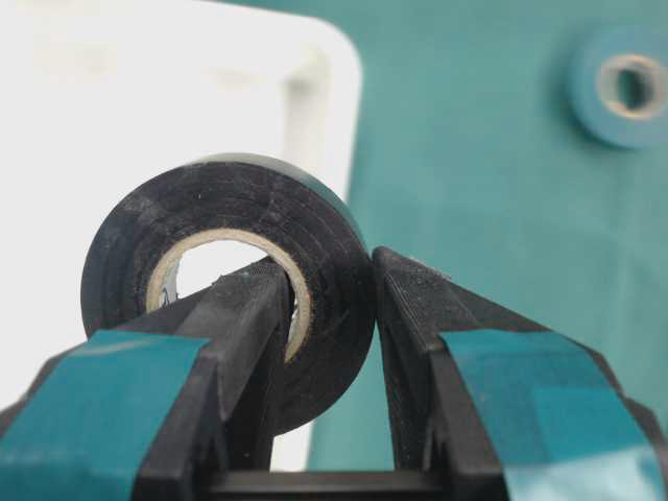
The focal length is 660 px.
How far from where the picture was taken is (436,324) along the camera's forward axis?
0.110 meters

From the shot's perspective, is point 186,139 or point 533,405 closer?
point 533,405

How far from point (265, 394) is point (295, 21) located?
0.286m

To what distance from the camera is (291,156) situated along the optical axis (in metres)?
0.409

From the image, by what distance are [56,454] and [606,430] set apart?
0.204 feet

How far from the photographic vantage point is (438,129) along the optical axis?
1.341ft

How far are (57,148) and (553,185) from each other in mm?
306

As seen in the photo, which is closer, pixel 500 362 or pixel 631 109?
pixel 500 362

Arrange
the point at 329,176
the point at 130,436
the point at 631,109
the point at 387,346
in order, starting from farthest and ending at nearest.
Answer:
the point at 631,109 > the point at 329,176 > the point at 387,346 > the point at 130,436

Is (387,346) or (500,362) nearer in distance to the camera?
(500,362)

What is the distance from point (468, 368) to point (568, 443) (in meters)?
0.020

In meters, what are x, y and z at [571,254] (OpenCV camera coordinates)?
(0.152, 0.005, 0.408)

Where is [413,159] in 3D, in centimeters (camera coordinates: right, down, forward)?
(5.5, -5.3, 40.9)

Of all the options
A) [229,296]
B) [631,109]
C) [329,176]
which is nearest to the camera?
[229,296]

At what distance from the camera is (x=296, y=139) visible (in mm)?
408

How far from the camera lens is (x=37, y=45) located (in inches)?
16.00

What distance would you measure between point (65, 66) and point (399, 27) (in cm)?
20.7

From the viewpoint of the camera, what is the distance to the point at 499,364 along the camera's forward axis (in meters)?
0.093

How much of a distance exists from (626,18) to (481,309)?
36.6cm

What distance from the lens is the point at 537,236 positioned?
408mm

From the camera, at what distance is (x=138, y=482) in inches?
2.80

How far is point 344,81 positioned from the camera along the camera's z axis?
1.207 feet

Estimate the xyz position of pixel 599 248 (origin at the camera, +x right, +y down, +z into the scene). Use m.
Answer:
(0.170, 0.002, 0.407)
